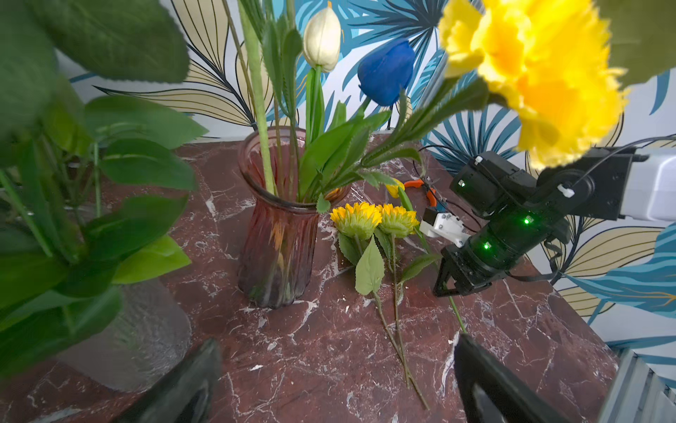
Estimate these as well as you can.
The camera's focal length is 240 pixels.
The big leaf near (120, 116) is positioned to the gripper's left.
Measured in the wrist cam image, the big leaf near (120, 116)'s vertical distance from the end effector's aim line is 71 mm up.
For the fingers to line up with the vase near (278, 251), the hand should shift 61 mm to the left.
